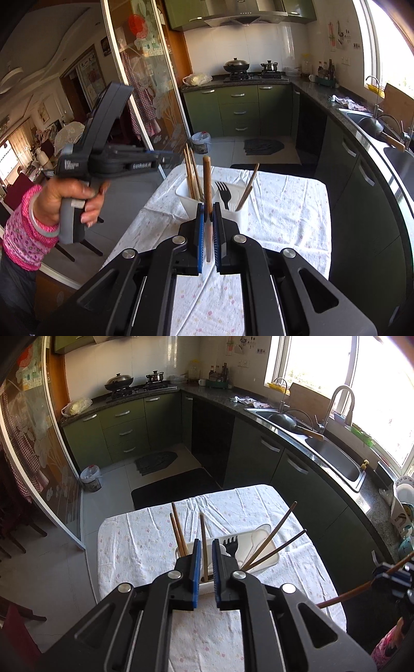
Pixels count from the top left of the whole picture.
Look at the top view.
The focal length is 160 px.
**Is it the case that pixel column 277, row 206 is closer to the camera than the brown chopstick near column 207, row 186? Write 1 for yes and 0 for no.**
0

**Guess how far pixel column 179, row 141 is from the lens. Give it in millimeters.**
1767 mm

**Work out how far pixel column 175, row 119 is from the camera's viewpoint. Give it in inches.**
65.5 in

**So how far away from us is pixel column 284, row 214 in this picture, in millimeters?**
392 mm

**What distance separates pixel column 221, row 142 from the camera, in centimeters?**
210.6 cm

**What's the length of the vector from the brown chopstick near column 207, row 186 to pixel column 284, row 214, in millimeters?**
361 mm

